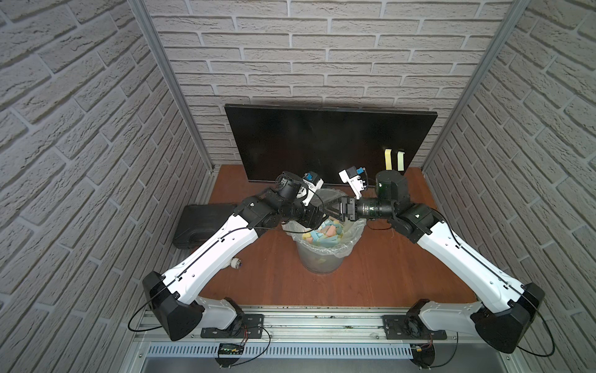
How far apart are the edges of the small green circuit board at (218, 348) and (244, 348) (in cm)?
8.8
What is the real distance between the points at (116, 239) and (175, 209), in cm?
30.0
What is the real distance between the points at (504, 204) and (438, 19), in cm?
65.5
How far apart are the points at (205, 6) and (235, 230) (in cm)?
73.4
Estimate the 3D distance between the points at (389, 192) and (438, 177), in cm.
78.6
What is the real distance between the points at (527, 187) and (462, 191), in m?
0.29
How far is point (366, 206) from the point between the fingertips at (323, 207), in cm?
12.8
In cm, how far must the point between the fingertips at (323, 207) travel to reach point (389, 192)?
19.6
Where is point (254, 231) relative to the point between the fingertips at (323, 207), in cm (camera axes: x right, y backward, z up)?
-15.9, 18.4, -3.5
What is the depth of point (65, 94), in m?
0.50
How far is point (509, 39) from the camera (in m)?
0.76
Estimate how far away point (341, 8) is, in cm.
71.8
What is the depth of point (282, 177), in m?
0.53
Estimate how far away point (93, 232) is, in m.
0.58
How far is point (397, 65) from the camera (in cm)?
85.9
